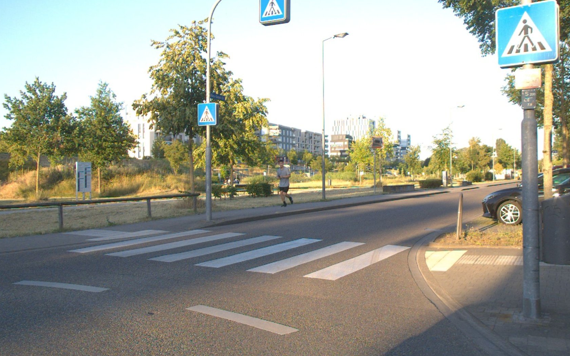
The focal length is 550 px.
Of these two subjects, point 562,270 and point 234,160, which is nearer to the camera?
point 562,270

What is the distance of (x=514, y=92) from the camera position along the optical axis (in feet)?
83.8

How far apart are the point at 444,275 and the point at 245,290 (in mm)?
3048

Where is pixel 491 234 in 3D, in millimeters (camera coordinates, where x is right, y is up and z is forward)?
(4667, -1209, 12402)

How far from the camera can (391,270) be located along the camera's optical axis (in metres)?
8.61

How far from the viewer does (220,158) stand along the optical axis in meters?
32.2

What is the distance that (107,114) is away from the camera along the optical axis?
4083cm

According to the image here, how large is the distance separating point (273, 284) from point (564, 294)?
3.63 metres

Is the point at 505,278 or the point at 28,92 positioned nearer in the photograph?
the point at 505,278

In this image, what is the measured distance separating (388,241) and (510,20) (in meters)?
6.87

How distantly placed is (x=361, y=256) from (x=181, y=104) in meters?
11.9

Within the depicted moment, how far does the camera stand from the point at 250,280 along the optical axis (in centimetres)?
791

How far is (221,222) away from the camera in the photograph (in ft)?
49.1

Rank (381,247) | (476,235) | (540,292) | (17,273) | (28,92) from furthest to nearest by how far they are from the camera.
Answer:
(28,92) > (476,235) > (381,247) > (17,273) > (540,292)

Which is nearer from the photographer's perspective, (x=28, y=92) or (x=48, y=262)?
(x=48, y=262)

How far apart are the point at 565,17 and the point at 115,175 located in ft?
141

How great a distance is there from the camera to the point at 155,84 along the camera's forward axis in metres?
19.8

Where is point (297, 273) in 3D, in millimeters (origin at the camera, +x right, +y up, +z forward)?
(185, -1360, 8189)

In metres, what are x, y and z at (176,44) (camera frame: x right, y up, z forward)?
(-3.93, 4.59, 19.83)

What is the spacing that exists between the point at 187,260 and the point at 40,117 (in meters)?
25.7

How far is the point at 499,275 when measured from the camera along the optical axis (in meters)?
7.87

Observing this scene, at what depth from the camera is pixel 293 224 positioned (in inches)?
609

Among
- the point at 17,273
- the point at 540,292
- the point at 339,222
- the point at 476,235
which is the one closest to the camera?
the point at 540,292
